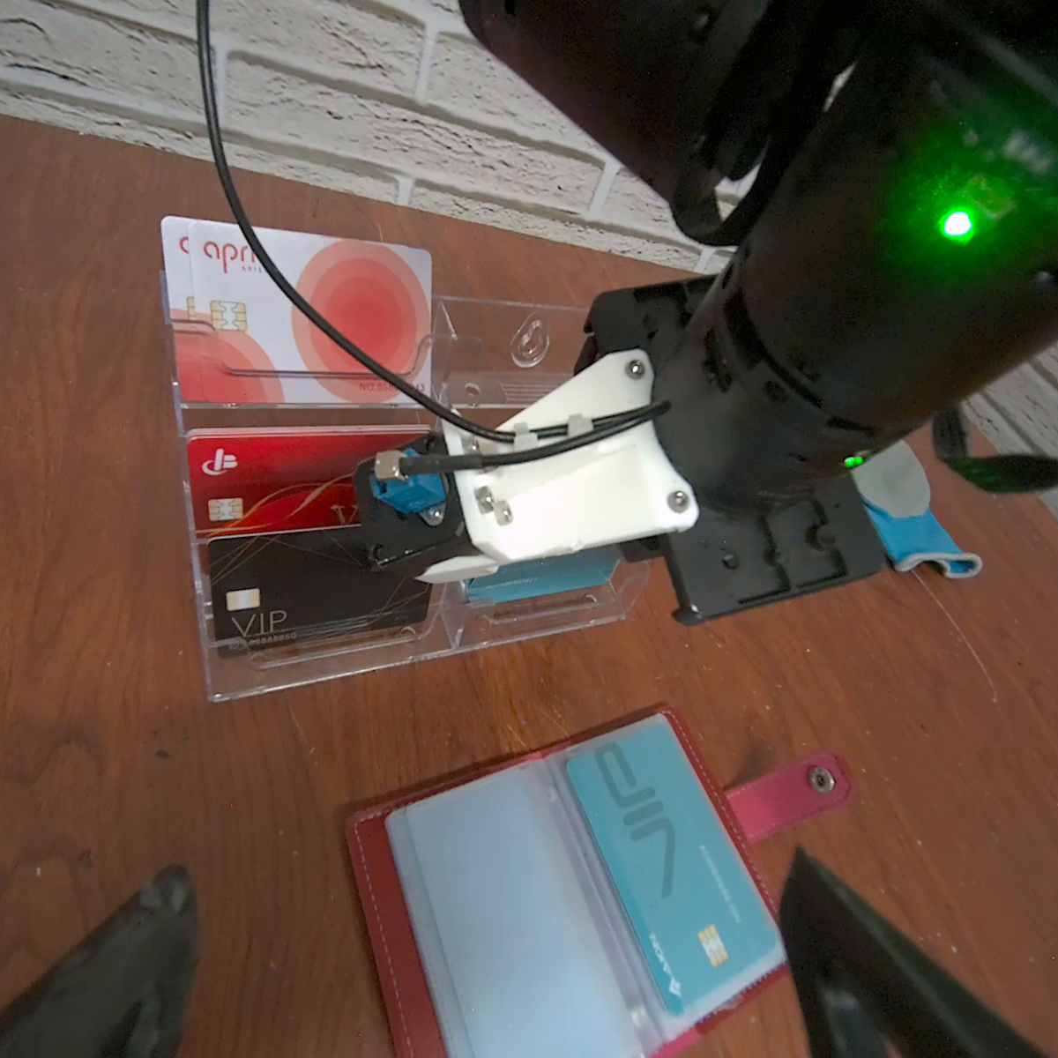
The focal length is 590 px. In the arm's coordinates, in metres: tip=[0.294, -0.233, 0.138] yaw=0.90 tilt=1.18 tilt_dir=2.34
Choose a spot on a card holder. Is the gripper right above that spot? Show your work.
Card holder: at (393, 915)
Where the gripper would land: (365, 987)
Error right in the image ≈ 0.006 m
Error up in the image ≈ 0.018 m
Image right, in the arm's axes = (cos(yaw), sin(yaw)) = (cos(0.90), sin(0.90)) = (0.622, 0.783)
Image up, in the arm's axes = (-sin(yaw), cos(yaw)) = (-0.783, 0.622)
Move = error right × image right + error up × image up = 0.006 × (0.622, 0.783) + 0.018 × (-0.783, 0.622) = (-0.010, 0.016) m
Target = tip + move = (0.294, -0.233) + (-0.010, 0.016) = (0.284, -0.217) m
Length of the move = √((-0.010)² + 0.016²) = 0.019 m
Lined up (within 0.02 m)? 0.019 < 0.02, so yes
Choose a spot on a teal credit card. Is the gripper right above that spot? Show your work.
Teal credit card: at (668, 880)
Where the gripper would land: (365, 987)
Error right in the image ≈ 0.111 m
Error up in the image ≈ 0.033 m
Image right, in the arm's axes = (cos(yaw), sin(yaw)) = (cos(0.90), sin(0.90)) = (0.622, 0.783)
Image up, in the arm's axes = (-sin(yaw), cos(yaw)) = (-0.783, 0.622)
Move = error right × image right + error up × image up = 0.111 × (0.622, 0.783) + 0.033 × (-0.783, 0.622) = (0.043, 0.107) m
Target = tip + move = (0.294, -0.233) + (0.043, 0.107) = (0.337, -0.126) m
Length of the move = √(0.043² + 0.107²) = 0.115 m
Lined up (within 0.02 m)? 0.115 ≥ 0.02, so no
